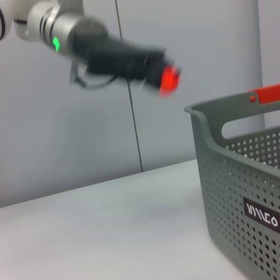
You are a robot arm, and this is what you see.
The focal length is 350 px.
The depth of the point at 248,246 is 0.402 m.
A straight line from the point at 248,246 to the point at 264,181 would be 0.100 m long.
The additional distance from the camera to the point at 144,98, beyond the point at 264,181, is 0.496 m.
